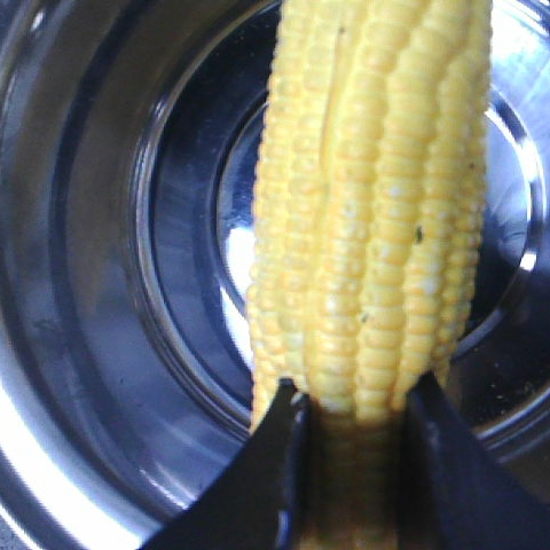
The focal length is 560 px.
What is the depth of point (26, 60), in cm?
17.2
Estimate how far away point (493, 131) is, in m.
0.203
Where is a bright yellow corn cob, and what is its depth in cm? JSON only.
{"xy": [372, 166], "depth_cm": 8.7}
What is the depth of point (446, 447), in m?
0.080
